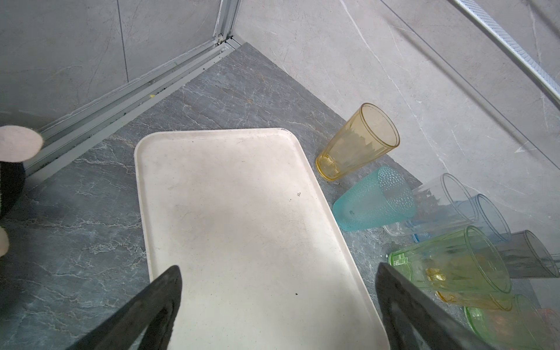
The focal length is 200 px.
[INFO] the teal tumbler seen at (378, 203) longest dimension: 5 in
